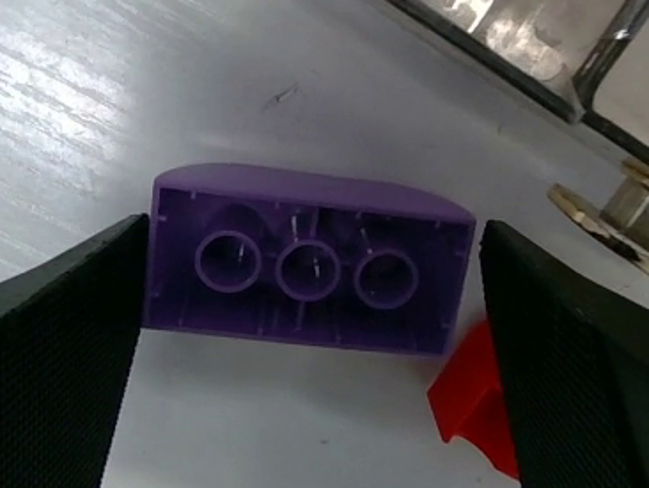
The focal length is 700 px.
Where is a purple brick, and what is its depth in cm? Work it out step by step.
Pixel: (263, 252)
Opposite edges: (150, 241), (466, 274)
Size in the image = sqrt((466 - 150)^2 + (274 - 241)^2) = 318 px
Real size ≈ 5.9 cm
Distance = focal length * real size / size in the image = 700 * 5.9 / 318 = 13.0 cm
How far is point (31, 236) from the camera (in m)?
0.155
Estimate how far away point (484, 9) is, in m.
0.148
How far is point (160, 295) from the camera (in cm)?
12.7
